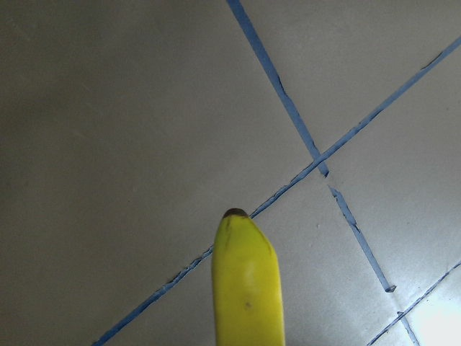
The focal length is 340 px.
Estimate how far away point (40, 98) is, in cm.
25.1
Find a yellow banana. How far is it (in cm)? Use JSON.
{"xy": [250, 273], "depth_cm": 17.0}
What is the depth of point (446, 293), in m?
0.62
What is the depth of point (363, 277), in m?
0.50
